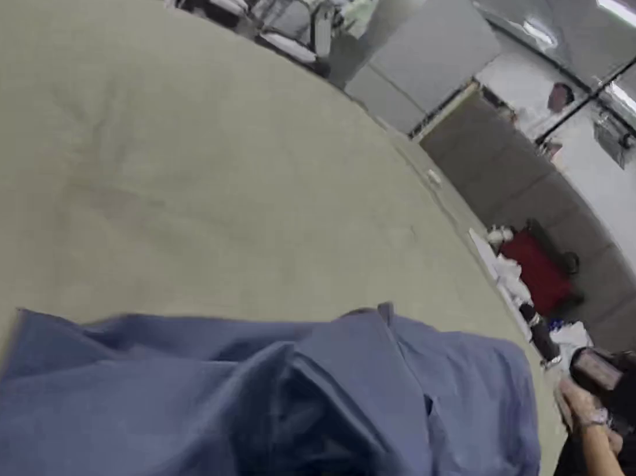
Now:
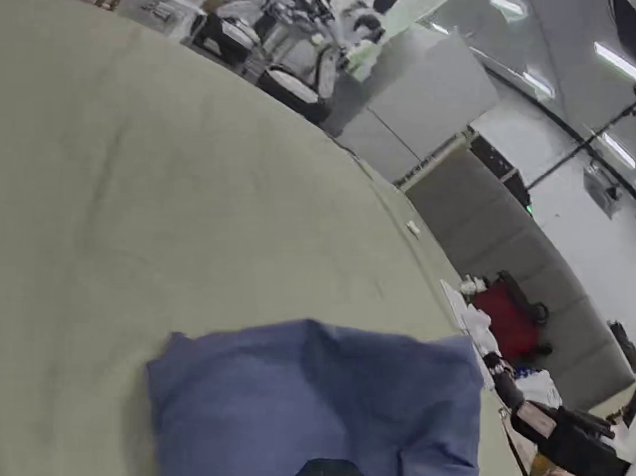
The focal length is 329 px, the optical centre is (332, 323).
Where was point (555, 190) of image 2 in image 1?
[566, 141]
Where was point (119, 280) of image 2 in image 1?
[127, 231]
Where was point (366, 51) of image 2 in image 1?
[361, 7]
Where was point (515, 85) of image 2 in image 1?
[516, 36]
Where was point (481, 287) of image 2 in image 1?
[508, 236]
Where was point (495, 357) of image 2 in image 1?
[529, 309]
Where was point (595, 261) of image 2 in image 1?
[610, 212]
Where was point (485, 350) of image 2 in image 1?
[519, 301]
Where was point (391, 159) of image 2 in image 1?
[400, 113]
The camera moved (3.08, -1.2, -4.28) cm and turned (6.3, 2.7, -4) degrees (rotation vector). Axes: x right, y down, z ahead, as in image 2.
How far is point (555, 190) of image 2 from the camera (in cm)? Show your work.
In image 1: (566, 141)
Lens distortion: too large to triangulate
Estimated depth ≈ 557.2 cm
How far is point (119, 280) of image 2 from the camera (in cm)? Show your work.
In image 1: (127, 231)
Lens distortion: too large to triangulate
Estimated depth ≈ 19.8 cm
